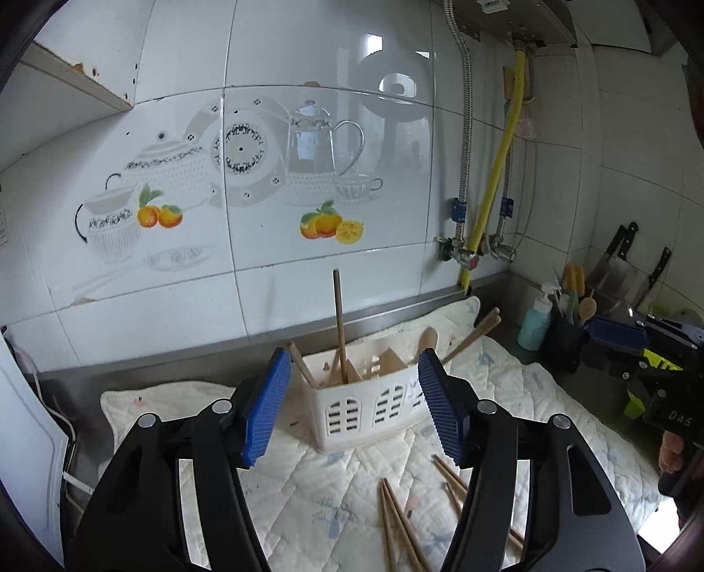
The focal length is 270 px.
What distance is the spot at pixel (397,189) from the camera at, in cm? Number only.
41.4
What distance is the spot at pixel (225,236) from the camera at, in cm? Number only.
32.4
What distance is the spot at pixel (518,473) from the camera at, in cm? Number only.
26.5
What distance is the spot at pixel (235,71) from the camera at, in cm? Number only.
23.6
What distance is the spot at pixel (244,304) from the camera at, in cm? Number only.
37.5
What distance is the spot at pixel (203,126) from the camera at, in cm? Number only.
25.2
